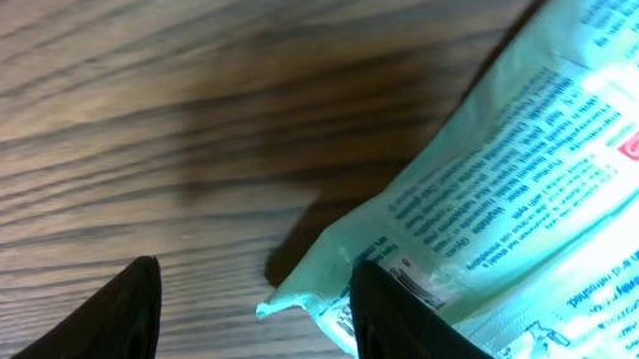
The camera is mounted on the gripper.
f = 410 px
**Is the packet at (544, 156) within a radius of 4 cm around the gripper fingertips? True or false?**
false

